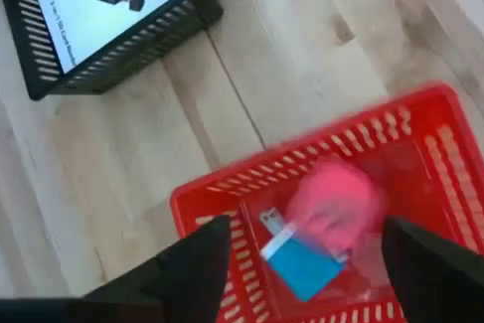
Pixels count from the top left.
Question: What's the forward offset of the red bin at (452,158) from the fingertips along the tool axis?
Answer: roughly 5.0 centimeters

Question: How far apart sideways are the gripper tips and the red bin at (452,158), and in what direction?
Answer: right: 7.1 centimeters

